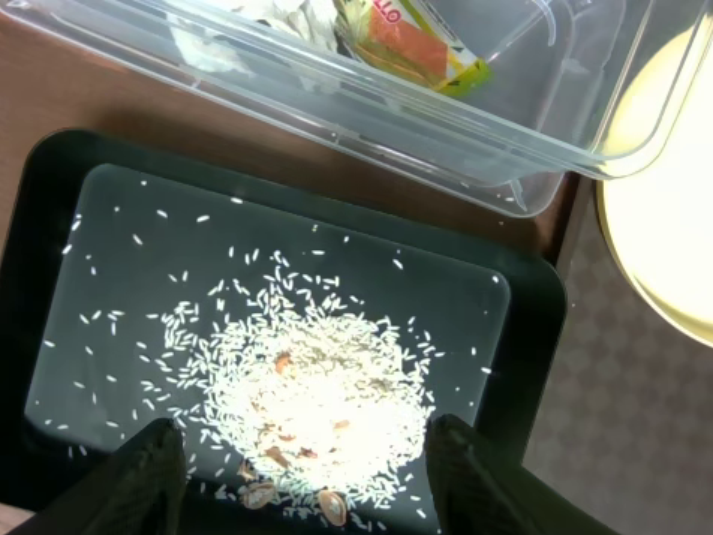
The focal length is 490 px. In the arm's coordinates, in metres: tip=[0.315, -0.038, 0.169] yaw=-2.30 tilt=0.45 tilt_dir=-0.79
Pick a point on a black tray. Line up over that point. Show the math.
Black tray: at (89, 173)
Where the gripper would land: (288, 328)
Gap right in the picture ≈ -0.110 m
Gap up in the picture ≈ 0.086 m
Picture right, in the arm's axes = (cos(yaw), sin(yaw)) = (cos(-2.30), sin(-2.30)) = (-0.666, -0.746)
Picture up, in the arm's axes = (-sin(yaw), cos(yaw)) = (0.746, -0.666)
Move = gap right * picture right + gap up * picture up = -0.110 * (-0.666, -0.746) + 0.086 * (0.746, -0.666) = (0.137, 0.025) m
Target = tip + move = (0.315, -0.038) + (0.137, 0.025) = (0.452, -0.013) m
Length of the move = sqrt(0.137^2 + 0.025^2) = 0.139 m
Already lined up (within 0.02 m)? 0.139 >= 0.02, so no
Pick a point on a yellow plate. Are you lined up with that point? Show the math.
Yellow plate: at (688, 215)
Where the gripper would land: (288, 328)
Gap right in the picture ≈ 0.224 m
Gap up in the picture ≈ 0.065 m
Picture right, in the arm's axes = (cos(yaw), sin(yaw)) = (cos(-2.30), sin(-2.30)) = (-0.666, -0.746)
Picture up, in the arm's axes = (-sin(yaw), cos(yaw)) = (0.746, -0.666)
Move = gap right * picture right + gap up * picture up = 0.224 * (-0.666, -0.746) + 0.065 * (0.746, -0.666) = (-0.101, -0.210) m
Target = tip + move = (0.315, -0.038) + (-0.101, -0.210) = (0.214, -0.248) m
Length of the move = sqrt((-0.101)^2 + (-0.210)^2) = 0.233 m
Lined up (within 0.02 m)? 0.233 >= 0.02, so no
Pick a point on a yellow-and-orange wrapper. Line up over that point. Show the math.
Yellow-and-orange wrapper: at (394, 32)
Where the gripper would land: (288, 328)
Gap right in the picture ≈ 0.054 m
Gap up in the picture ≈ 0.157 m
Picture right, in the arm's axes = (cos(yaw), sin(yaw)) = (cos(-2.30), sin(-2.30)) = (-0.666, -0.746)
Picture up, in the arm's axes = (-sin(yaw), cos(yaw)) = (0.746, -0.666)
Move = gap right * picture right + gap up * picture up = 0.054 * (-0.666, -0.746) + 0.157 * (0.746, -0.666) = (0.081, -0.145) m
Target = tip + move = (0.315, -0.038) + (0.081, -0.145) = (0.396, -0.183) m
Length of the move = sqrt(0.081^2 + (-0.145)^2) = 0.166 m
Already lined up (within 0.02 m)? 0.166 >= 0.02, so no
